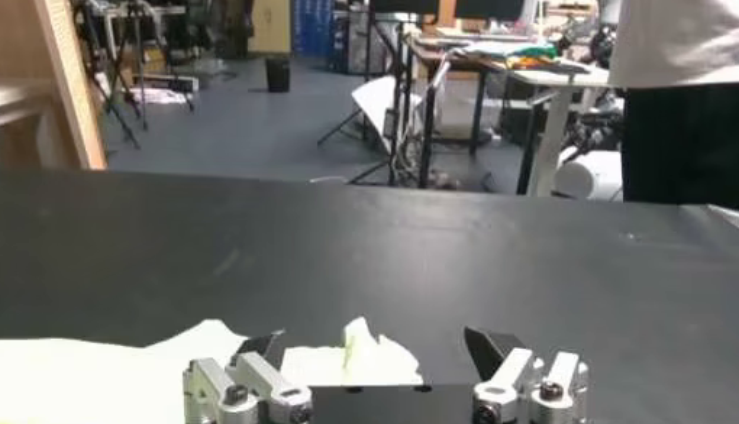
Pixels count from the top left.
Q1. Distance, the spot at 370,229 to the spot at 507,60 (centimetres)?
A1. 131.5 centimetres

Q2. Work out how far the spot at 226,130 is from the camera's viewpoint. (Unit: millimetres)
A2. 3636 millimetres

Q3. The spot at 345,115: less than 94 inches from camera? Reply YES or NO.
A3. NO

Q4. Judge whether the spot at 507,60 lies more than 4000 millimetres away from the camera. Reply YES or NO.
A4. NO

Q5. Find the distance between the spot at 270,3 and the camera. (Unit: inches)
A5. 283.2 inches

